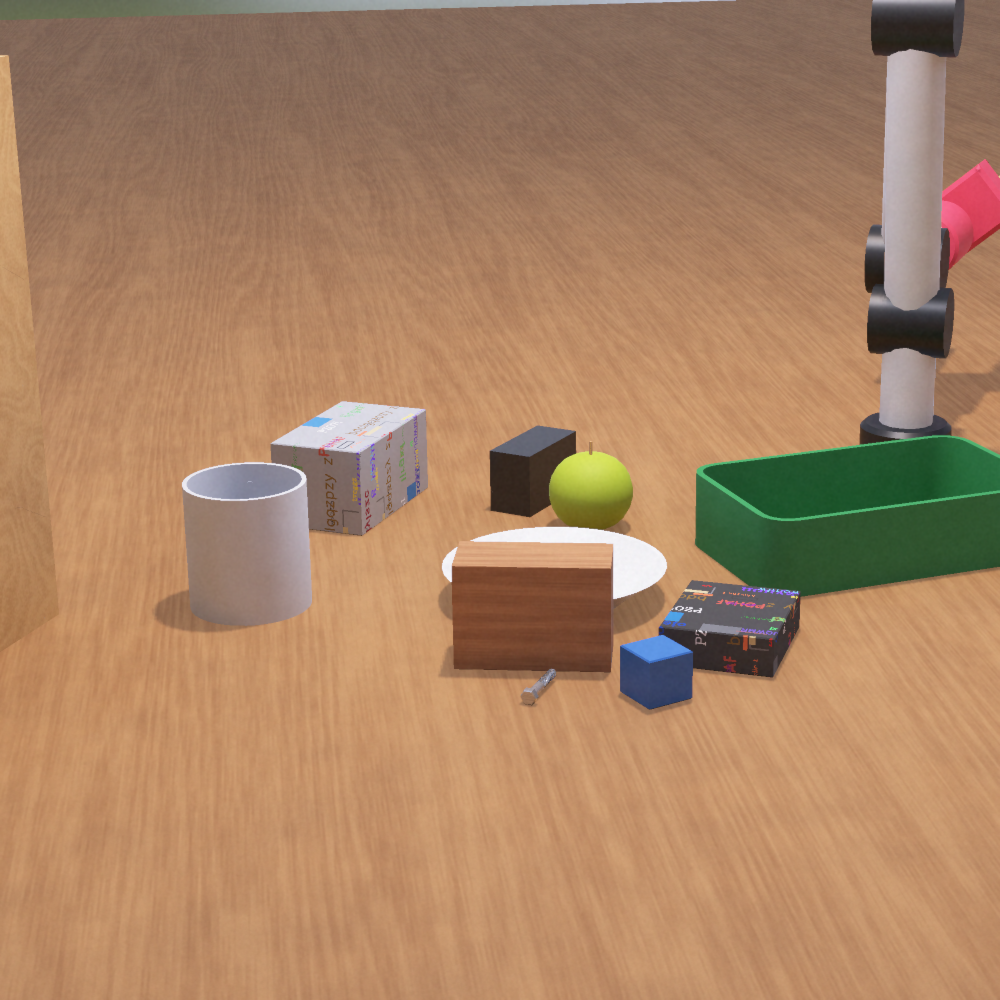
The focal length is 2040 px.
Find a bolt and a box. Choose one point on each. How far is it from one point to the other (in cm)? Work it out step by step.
Bolt: at (537, 688), depth ~ 124.6 cm
Box: at (734, 626), depth ~ 128.4 cm
Gap across the image ~ 12.9 cm
Depth gap = 128.4 - 124.6 = 3.8 cm
Total distance = sqrt(gap across the image**2 + depth gap**2) = sqrt(12.9**2 + 3.8**2) = 13.4 cm
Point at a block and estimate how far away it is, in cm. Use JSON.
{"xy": [527, 469], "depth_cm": 155.9}
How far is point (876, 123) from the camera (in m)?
3.505
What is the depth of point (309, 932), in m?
0.991
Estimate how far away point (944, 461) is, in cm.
156.8
